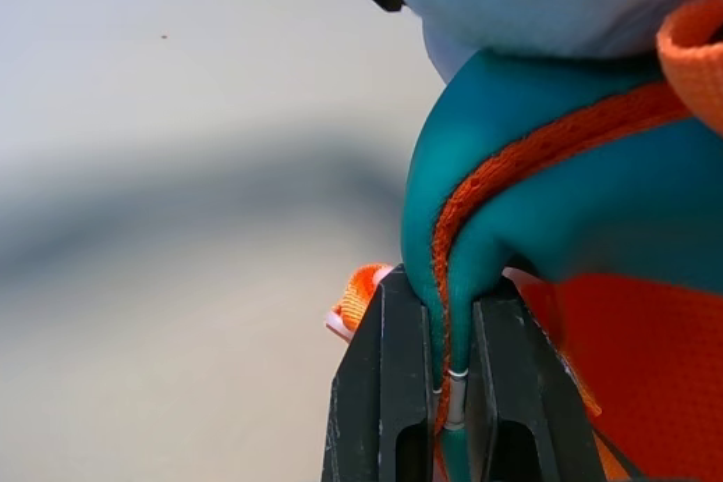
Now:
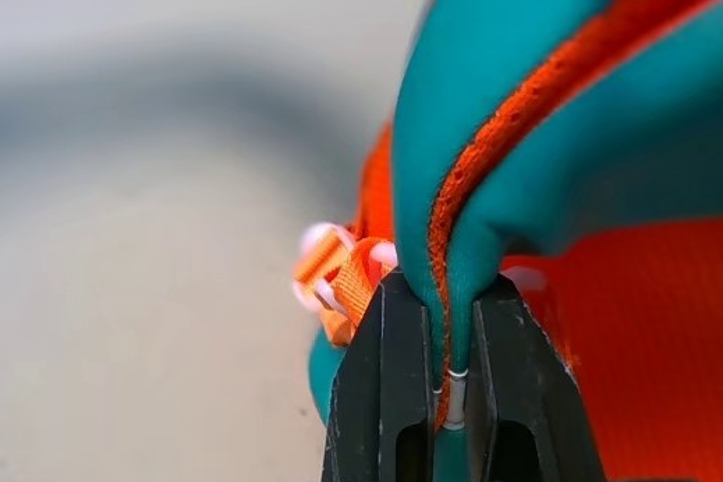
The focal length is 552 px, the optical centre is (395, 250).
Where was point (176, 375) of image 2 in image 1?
[260, 417]
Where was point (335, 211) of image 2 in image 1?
hidden
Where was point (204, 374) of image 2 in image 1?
[286, 418]
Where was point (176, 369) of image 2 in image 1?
[260, 411]
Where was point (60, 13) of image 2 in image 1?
[170, 58]
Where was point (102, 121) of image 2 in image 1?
[202, 162]
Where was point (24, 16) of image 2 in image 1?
[139, 61]
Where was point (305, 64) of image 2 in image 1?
[391, 113]
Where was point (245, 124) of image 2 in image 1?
[333, 170]
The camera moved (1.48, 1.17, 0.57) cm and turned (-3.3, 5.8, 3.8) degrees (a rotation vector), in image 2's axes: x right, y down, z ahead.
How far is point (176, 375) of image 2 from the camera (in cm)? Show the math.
In image 1: (260, 417)
Lens distortion: small
With the camera's turn undone = (260, 417) rotated by (3.3, -5.8, -3.8) degrees = (212, 398)
Shift in x = 212 − 176 = 36 px
Pixels from centre = 212 − 395 = -183 px
Depth = (focal length × move right − pixels from centre × move ahead) / shift = (552 × 1.48 − (-183) × 0.57) / 36 = (816.96 − (-104.31)) / 36 = 921.27 / 36 = 25.6 cm
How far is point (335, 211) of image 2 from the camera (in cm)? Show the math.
In image 1: hidden, so can't triangulate
Depth by eye ≈ 33.8 cm
